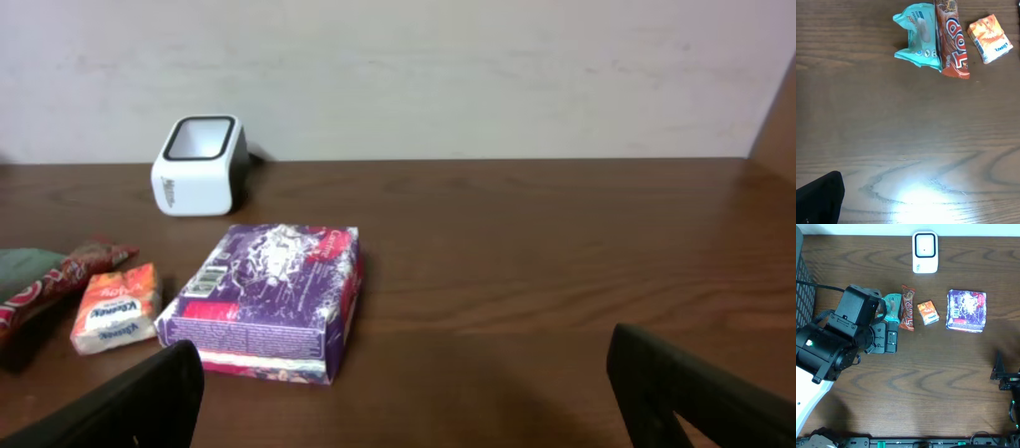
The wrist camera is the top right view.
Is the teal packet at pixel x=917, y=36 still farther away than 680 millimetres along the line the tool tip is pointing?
No
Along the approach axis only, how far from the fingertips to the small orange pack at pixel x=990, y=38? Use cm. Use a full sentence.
Looking down the gripper's axis, the fingertips are behind the small orange pack at pixel x=990, y=38 by 29.7 centimetres.
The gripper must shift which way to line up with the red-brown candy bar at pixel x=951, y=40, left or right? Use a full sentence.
With respect to the fingers, the red-brown candy bar at pixel x=951, y=40 is located on the right.
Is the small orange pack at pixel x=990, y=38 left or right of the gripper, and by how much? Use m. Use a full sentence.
The sideways correction needed to align the end effector with the small orange pack at pixel x=990, y=38 is 0.090 metres right.
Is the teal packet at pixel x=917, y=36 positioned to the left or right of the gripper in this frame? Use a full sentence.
Horizontally, the teal packet at pixel x=917, y=36 is offset from the gripper to the left.
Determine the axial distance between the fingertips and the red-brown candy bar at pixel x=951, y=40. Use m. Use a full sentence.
Looking down the gripper's axis, the fingertips are behind the red-brown candy bar at pixel x=951, y=40 by 0.285 metres.
